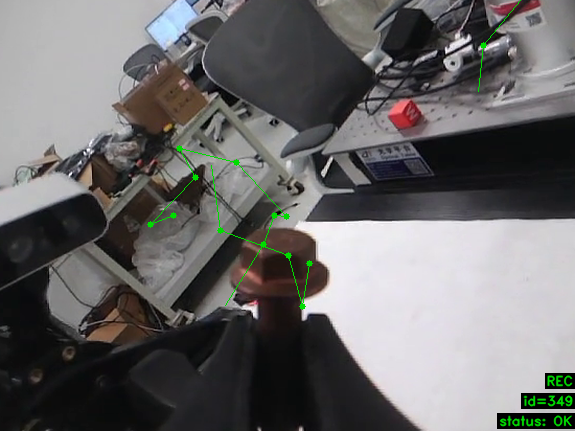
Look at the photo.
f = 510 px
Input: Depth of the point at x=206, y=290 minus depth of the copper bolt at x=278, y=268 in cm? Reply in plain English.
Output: 287.9 cm behind.
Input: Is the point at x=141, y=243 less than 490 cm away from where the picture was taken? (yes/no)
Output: Yes
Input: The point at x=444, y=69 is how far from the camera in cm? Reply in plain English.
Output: Maybe 80.4 cm.
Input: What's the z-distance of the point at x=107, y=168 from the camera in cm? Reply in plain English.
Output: Depth: 273.4 cm.
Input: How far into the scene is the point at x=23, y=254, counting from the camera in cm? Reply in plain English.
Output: Depth: 19.0 cm.
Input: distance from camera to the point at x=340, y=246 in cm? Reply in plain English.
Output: Approximately 73.3 cm.
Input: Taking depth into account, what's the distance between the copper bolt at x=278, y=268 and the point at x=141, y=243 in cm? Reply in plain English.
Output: 310.8 cm
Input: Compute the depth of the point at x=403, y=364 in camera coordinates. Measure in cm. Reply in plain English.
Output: I'd estimate 52.0 cm.
